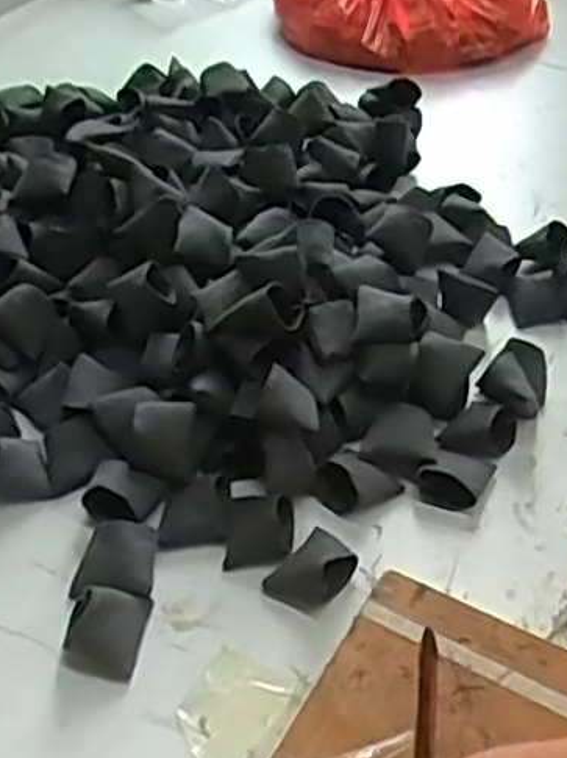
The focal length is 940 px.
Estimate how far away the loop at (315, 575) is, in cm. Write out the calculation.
Edge pixels: (338, 538), (277, 601)
True span ≈ 4.5 cm
Apparent span = sqrt((338 - 277)^2 + (601 - 538)^2) = 88 px
Distance = focal length * true span / apparent span = 940 * 4.5 / 88 = 48.1 cm
